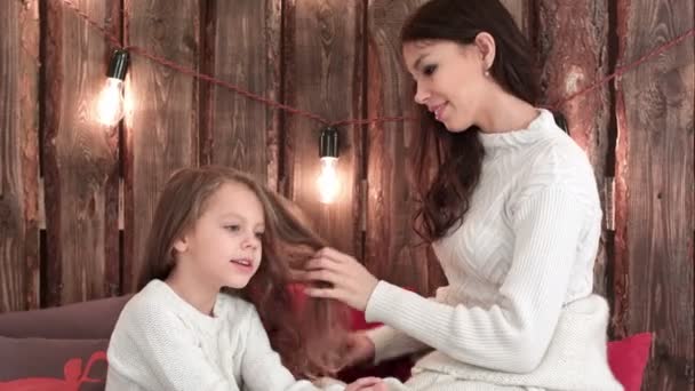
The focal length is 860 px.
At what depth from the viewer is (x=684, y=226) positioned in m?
2.68

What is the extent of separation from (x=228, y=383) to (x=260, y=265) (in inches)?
13.1

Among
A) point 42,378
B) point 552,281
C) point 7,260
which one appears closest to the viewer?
point 552,281

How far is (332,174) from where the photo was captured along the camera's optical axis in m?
2.81

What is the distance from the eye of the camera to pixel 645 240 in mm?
2705

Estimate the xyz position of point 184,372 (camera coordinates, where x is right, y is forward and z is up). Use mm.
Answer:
(-334, 1771, -363)

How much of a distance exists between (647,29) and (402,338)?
1.28m

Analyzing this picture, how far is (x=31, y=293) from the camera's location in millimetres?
2666

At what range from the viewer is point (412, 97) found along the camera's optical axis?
2.85 m

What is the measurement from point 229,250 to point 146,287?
0.20 meters

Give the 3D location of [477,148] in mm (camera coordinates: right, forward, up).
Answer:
(315, 2096, 115)

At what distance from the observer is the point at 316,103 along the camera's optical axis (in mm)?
2877

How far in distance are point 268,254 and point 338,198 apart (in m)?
0.89

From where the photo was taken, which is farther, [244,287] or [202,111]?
[202,111]

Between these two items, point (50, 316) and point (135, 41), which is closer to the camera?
point (50, 316)

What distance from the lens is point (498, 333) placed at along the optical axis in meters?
1.78

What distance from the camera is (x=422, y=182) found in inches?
91.1

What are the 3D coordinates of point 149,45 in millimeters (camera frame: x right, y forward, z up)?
(-632, 2748, 479)

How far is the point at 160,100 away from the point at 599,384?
1634mm

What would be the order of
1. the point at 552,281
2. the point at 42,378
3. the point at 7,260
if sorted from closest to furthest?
the point at 552,281
the point at 42,378
the point at 7,260

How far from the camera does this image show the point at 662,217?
270cm

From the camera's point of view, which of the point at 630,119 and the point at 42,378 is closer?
the point at 42,378

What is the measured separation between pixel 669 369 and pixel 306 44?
156 centimetres
